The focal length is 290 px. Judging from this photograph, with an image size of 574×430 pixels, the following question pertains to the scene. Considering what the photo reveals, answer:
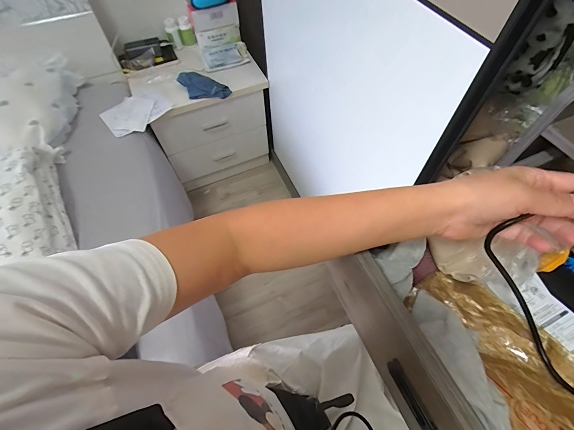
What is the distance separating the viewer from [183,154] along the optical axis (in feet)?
3.931

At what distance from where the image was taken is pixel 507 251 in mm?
335

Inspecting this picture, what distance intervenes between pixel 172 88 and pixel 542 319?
1150 millimetres

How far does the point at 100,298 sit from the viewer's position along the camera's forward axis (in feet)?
0.654

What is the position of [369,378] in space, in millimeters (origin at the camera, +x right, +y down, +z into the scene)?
(160, 316, 563)

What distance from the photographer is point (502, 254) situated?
13.25 inches

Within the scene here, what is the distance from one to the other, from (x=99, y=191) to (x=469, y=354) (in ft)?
3.983

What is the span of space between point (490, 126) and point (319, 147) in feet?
3.904

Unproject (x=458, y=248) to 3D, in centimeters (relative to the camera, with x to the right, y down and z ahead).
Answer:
(19.9, 3.9, 33.7)

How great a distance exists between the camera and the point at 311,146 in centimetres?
164.2

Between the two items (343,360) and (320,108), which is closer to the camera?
(343,360)

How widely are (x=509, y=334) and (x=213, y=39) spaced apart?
1.306m

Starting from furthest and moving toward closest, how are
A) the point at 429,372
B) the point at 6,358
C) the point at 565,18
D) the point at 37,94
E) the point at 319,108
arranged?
1. the point at 319,108
2. the point at 37,94
3. the point at 565,18
4. the point at 429,372
5. the point at 6,358

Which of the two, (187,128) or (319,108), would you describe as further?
(319,108)

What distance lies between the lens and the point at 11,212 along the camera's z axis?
0.654 m

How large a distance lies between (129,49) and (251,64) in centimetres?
45.4

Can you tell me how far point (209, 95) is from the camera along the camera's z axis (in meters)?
1.052

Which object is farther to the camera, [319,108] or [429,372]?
[319,108]

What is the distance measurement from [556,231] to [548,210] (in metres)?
0.049

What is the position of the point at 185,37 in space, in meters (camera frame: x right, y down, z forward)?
(-0.413, -0.725, 1.189)

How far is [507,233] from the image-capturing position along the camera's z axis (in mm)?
285

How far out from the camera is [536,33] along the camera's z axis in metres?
0.349

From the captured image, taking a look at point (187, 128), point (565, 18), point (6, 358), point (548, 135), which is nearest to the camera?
point (6, 358)
